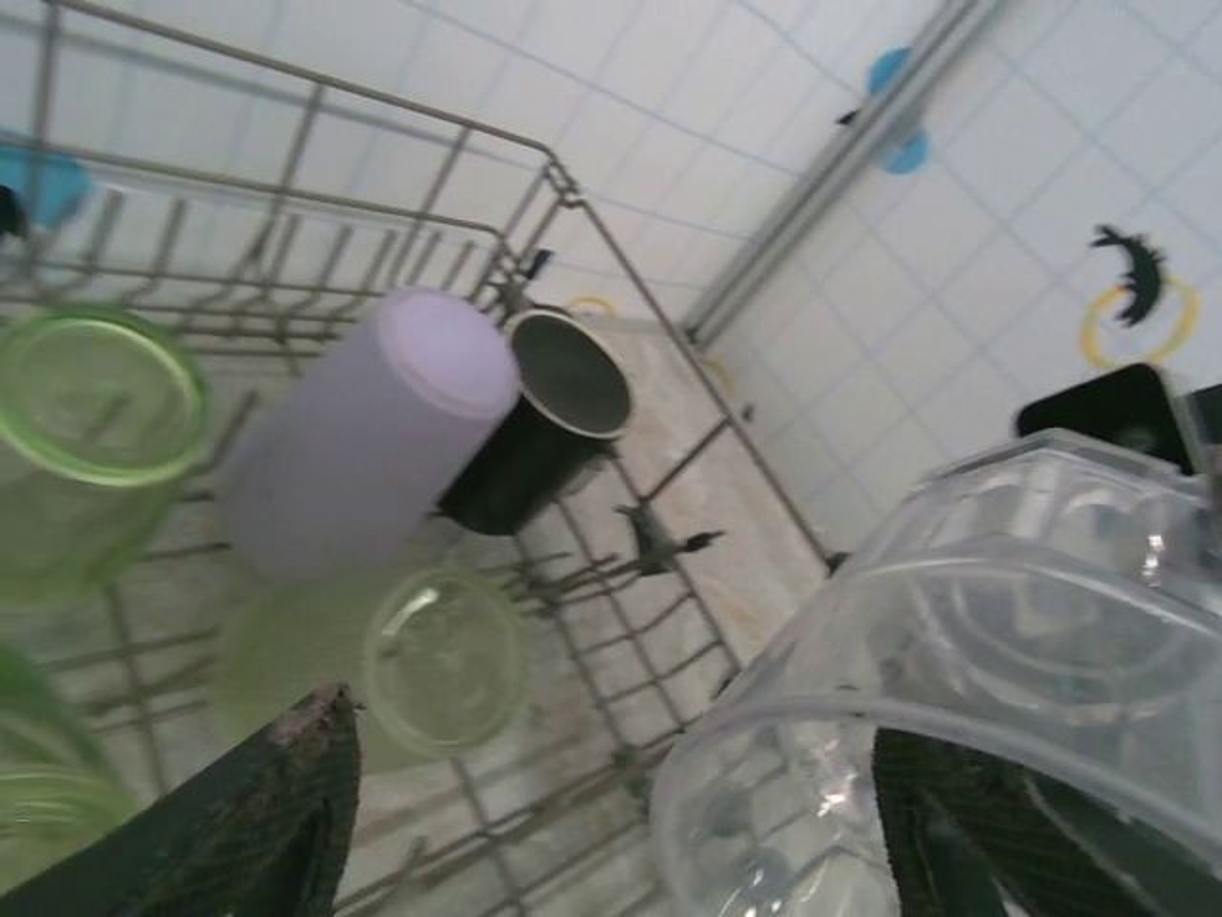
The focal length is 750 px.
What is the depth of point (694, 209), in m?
0.703
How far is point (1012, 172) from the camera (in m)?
0.638
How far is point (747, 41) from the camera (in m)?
0.570
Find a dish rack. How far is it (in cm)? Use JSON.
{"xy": [252, 258], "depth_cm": 50.3}
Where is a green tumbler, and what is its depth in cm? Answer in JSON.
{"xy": [104, 400], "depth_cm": 23.4}
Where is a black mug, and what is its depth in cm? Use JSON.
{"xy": [569, 411], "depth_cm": 35.1}
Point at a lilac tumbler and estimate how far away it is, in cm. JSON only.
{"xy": [329, 486], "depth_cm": 28.3}
